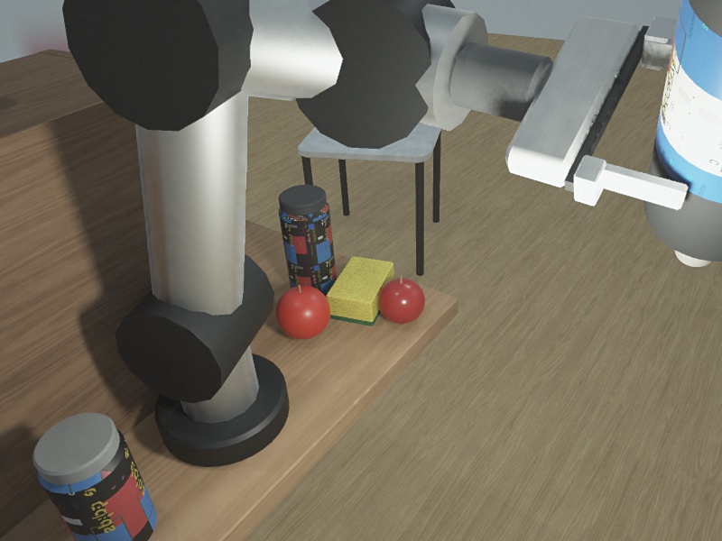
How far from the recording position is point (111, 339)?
0.57m

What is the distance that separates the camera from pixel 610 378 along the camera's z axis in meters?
1.60

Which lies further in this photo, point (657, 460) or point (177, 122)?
point (657, 460)

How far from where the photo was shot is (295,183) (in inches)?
107.75

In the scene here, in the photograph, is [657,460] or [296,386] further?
[657,460]

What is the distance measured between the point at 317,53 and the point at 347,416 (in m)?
0.39

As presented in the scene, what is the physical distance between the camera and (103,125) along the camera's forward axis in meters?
0.50

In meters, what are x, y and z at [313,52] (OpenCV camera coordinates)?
(-0.032, -0.145, 0.388)

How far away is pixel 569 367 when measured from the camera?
1.64m

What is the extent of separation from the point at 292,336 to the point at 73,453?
1.002ft

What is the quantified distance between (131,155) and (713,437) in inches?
58.35

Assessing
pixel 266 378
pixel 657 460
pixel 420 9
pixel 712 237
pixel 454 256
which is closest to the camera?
pixel 712 237

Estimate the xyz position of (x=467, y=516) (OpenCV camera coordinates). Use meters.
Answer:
(0.235, 0.545, 1.287)

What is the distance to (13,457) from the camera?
1.703 ft

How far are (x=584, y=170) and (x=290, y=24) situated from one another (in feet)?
0.68

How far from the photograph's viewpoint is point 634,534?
1.23 meters

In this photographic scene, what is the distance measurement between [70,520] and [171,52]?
0.37 metres

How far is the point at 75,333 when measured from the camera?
53.6 cm

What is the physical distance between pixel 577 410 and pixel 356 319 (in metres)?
1.00

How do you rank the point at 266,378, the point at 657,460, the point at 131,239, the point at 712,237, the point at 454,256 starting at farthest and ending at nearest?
1. the point at 454,256
2. the point at 657,460
3. the point at 266,378
4. the point at 131,239
5. the point at 712,237

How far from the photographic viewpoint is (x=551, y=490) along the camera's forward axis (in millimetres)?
1328

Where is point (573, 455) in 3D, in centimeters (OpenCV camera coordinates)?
(51.2, 44.7, 140.0)
